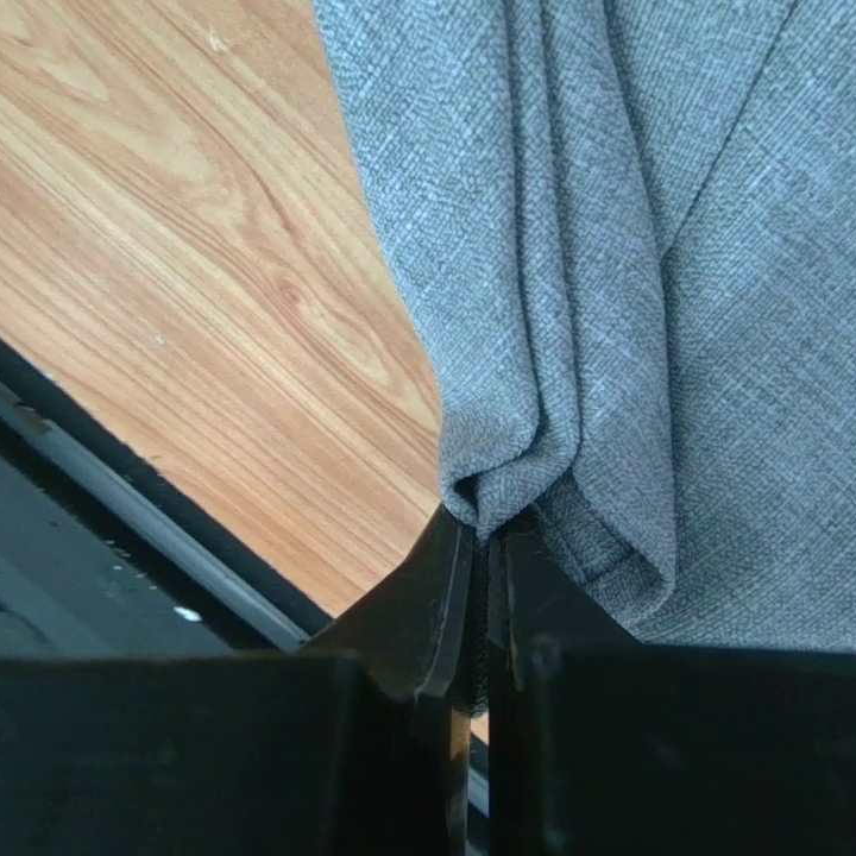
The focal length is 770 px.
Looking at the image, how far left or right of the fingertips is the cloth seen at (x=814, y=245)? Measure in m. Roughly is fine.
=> right: 0.05
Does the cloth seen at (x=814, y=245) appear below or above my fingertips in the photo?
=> above
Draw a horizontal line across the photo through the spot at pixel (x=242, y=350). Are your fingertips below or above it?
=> below
